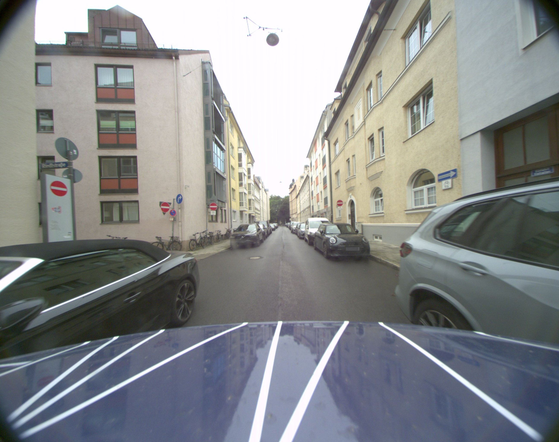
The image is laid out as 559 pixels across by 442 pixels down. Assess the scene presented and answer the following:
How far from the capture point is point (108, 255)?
238 cm

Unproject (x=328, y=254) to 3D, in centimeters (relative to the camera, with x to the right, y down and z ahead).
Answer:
(187, 122, 761)

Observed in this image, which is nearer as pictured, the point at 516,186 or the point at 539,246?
the point at 539,246

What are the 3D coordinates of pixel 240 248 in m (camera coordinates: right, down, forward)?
(-2.87, 1.81, 13.92)

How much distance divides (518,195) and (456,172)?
1.54 m

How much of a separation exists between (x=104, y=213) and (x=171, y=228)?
4.04 metres

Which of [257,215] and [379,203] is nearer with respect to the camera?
[379,203]

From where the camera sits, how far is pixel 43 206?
480 centimetres

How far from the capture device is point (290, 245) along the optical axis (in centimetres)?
1347

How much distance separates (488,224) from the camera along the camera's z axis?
61.8 inches

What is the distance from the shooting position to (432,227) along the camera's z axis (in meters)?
2.23

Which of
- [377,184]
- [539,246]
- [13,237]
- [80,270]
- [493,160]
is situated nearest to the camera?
[539,246]

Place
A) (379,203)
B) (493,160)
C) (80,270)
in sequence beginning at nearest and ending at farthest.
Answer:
1. (80,270)
2. (493,160)
3. (379,203)

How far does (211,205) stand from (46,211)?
32.1 ft

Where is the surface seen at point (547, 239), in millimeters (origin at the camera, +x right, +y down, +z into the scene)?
(1652, 102, 1215)

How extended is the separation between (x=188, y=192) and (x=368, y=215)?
11.8m

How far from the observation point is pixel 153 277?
272 cm

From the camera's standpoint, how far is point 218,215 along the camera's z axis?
59.1 ft

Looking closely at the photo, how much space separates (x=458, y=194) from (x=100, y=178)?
17.2 metres

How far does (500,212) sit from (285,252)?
9.22m

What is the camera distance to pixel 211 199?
1480 cm

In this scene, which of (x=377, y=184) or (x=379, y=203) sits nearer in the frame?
(x=377, y=184)

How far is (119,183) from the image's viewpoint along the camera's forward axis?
11.5 metres
